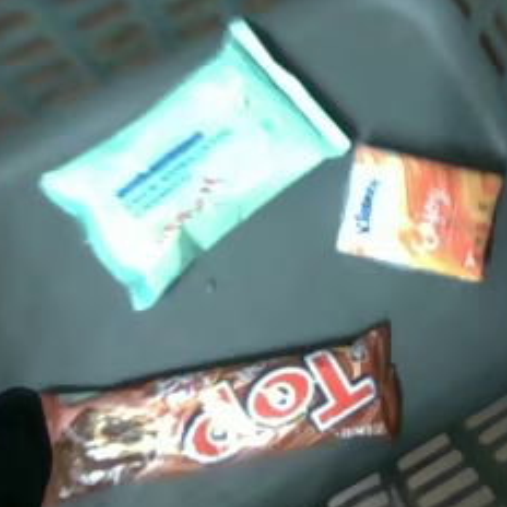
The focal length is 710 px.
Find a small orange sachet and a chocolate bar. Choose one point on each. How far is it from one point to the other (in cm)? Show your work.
Small orange sachet: at (420, 213), depth ≈ 35.1 cm
Chocolate bar: at (230, 411), depth ≈ 33.0 cm
Difference in the image plane ≈ 12.9 cm
Depth difference = 35.1 - 33.0 = 2.1 cm
Distance = √(difference in the image plane² + depth difference²) = √(12.9² + 2.1²) = 13.1 cm
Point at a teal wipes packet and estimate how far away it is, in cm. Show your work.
Position in the image: (193, 162)
Edges: (89, 245), (298, 80)
Size in pixels = √((298 - 89)² + (245 - 80)²) = 266 px
Physical size ≈ 12.9 cm
Depth = focal length × physical size / size in pixels = 710 × 12.9 / 266 = 34.4 cm
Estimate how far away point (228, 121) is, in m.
0.348
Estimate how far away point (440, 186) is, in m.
0.353
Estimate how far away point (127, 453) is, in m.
0.323
